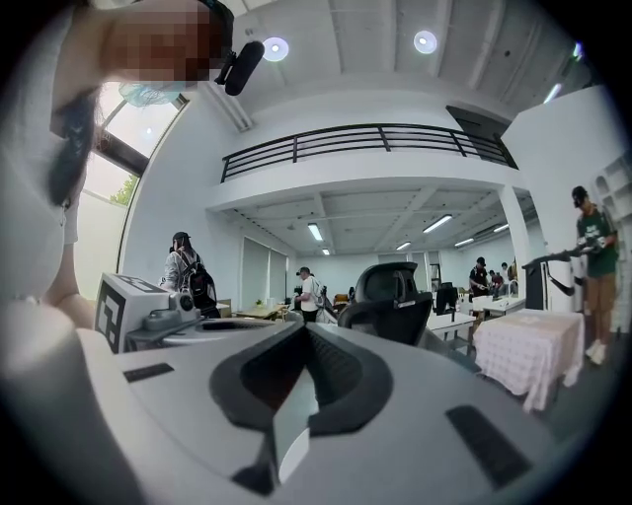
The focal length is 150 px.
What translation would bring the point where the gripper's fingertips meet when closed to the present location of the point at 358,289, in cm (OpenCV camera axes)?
(19.7, 10.4, 48.1)

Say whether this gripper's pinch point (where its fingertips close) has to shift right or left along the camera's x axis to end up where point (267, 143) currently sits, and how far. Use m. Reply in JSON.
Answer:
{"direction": "left", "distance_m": 0.783}

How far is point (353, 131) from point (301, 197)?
142.1 centimetres

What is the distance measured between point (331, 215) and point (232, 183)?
182.2cm

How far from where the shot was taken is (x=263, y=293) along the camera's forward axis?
358.8 centimetres

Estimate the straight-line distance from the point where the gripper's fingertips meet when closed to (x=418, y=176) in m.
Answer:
2.231

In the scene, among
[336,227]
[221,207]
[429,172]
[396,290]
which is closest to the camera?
[396,290]

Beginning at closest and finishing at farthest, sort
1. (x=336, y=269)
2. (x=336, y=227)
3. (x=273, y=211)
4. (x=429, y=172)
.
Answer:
(x=429, y=172) → (x=273, y=211) → (x=336, y=227) → (x=336, y=269)

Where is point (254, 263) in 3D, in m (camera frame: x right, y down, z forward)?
(-1.341, 0.286, 3.304)

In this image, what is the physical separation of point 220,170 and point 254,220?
119.7 cm

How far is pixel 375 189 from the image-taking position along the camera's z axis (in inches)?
85.43

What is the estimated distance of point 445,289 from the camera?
7.185 ft

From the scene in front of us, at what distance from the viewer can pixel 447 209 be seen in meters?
2.490

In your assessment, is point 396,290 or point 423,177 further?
point 423,177

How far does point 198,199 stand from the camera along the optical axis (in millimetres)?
1869

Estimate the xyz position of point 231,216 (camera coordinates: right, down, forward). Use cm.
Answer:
(-148.3, -64.2, 251.0)

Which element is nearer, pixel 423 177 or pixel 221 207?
pixel 423 177

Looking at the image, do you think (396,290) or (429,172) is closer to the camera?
(396,290)

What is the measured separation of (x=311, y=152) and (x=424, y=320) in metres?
2.473

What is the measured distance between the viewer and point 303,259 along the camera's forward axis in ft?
15.501

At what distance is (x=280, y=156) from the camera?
215.1cm

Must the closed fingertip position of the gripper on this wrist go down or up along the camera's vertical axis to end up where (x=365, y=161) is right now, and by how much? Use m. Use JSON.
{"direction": "up", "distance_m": 1.228}

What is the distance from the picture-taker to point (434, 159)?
1.542 metres

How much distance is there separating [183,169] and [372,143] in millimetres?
2816

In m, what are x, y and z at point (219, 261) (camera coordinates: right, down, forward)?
(-1.582, 0.178, 2.310)

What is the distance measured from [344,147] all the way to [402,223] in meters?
2.167

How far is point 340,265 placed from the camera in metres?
4.496
